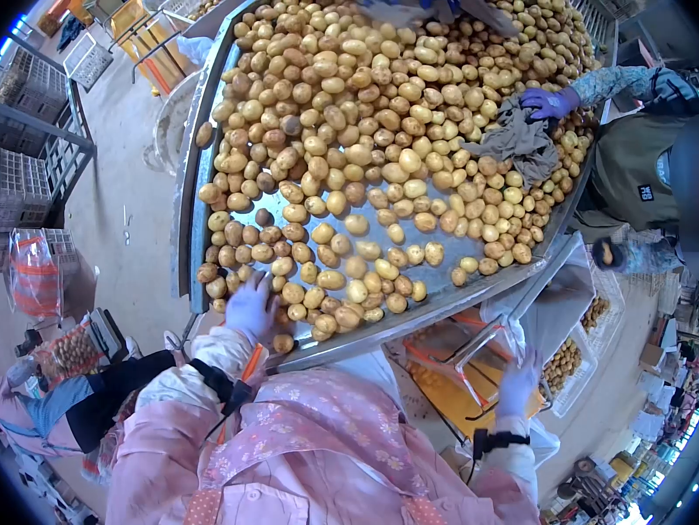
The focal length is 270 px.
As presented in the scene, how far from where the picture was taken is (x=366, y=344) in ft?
1.670

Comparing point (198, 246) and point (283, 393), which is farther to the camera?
point (198, 246)

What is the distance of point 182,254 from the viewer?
48.8 cm

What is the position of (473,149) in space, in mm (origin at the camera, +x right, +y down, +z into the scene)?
(272, -247, 510)

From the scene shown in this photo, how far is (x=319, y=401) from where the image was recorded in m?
0.331

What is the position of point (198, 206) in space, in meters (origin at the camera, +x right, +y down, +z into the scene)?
(-0.317, -0.115, 0.491)

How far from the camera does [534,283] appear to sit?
0.687 m

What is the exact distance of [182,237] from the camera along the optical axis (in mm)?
478

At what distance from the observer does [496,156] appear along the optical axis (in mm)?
503

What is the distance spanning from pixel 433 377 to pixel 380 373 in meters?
0.917

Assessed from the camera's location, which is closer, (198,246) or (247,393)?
(247,393)

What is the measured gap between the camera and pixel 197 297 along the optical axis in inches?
20.39

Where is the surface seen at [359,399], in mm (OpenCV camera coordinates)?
(13, 192, 343)

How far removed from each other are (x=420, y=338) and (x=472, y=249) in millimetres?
769

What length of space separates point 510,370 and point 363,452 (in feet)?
1.285

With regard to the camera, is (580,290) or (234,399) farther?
(580,290)

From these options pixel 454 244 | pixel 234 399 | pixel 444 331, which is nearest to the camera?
pixel 234 399

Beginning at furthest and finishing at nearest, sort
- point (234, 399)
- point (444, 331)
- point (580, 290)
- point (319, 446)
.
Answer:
point (444, 331) > point (580, 290) > point (234, 399) > point (319, 446)

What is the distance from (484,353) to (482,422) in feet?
2.099

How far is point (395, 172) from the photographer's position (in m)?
0.511

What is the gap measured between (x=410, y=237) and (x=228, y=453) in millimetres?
510

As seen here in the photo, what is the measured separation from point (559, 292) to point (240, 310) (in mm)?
1103

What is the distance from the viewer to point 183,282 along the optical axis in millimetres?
499
